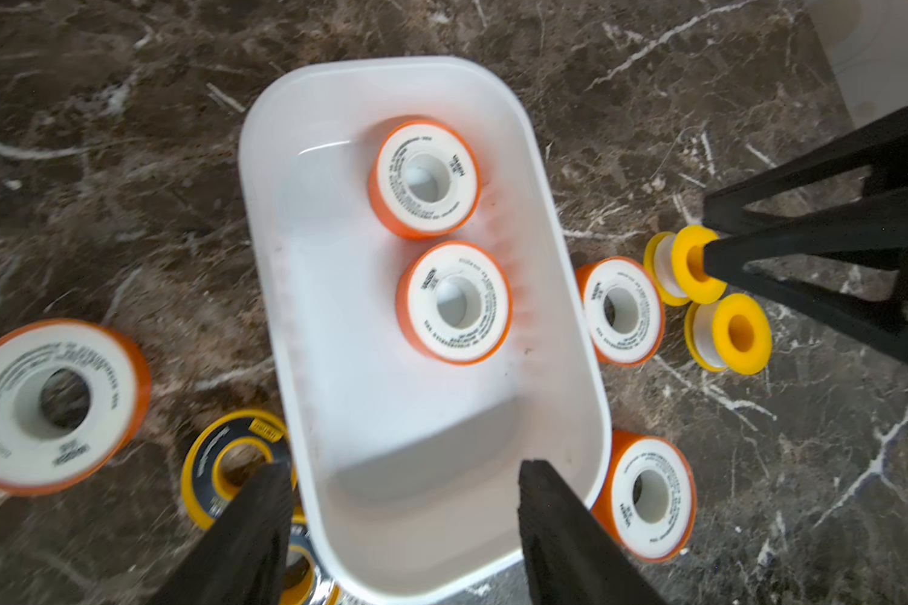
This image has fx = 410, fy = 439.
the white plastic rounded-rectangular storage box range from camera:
25.3 centimetres
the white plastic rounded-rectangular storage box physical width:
16.4 centimetres
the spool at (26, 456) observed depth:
18.2 centimetres
